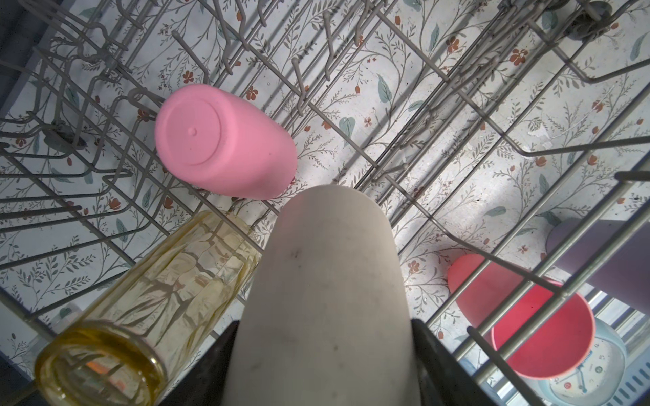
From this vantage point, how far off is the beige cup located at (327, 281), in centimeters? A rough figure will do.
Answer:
Around 8 centimeters
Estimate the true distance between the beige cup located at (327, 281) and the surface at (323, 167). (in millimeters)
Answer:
Around 217 millimeters
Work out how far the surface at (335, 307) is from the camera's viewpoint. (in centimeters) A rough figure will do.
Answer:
Around 7 centimeters
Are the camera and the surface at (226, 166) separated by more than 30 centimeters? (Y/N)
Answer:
N
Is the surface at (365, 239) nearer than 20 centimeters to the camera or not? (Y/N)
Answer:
Y
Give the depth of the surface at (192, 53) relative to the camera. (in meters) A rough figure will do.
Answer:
Around 0.28 meters
